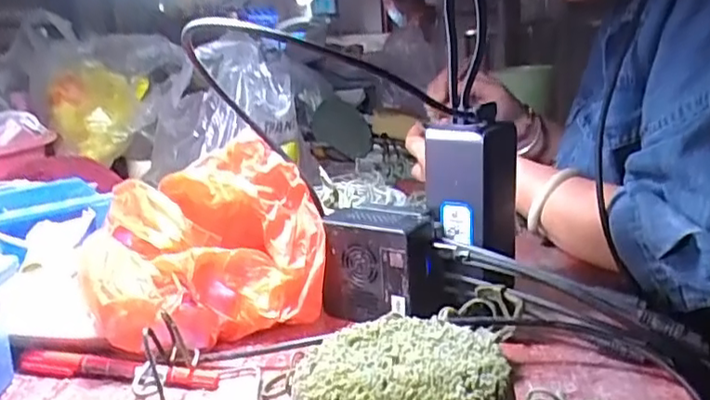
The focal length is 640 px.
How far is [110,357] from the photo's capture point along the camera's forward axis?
0.416 meters

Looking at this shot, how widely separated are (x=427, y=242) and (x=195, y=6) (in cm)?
223.2

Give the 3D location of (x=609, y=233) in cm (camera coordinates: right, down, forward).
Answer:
(20.6, 2.7, 52.4)

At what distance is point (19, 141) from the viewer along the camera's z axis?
738 mm

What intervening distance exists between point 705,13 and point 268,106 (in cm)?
40.1

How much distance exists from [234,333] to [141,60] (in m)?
0.586

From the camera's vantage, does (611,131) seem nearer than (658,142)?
No

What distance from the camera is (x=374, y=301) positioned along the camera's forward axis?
44.8cm

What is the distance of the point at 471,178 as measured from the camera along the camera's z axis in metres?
0.443

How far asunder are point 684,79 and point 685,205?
0.315ft

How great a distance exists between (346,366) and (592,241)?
1.019ft

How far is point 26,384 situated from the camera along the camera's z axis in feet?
1.317

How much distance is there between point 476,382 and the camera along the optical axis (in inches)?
11.39

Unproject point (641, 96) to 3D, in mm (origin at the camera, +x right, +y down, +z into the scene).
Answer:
(236, -85, 530)

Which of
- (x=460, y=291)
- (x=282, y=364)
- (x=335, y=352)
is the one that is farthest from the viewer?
(x=460, y=291)

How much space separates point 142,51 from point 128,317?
58.7 centimetres

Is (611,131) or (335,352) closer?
(335,352)

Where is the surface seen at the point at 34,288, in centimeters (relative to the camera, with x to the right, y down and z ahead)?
(-23.2, 6.4, 46.8)

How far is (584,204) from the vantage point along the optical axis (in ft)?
1.788

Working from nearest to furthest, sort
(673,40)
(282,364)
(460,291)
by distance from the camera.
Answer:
(282,364)
(460,291)
(673,40)

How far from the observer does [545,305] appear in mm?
414

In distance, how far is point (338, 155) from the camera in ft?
3.391

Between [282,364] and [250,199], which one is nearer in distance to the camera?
[282,364]
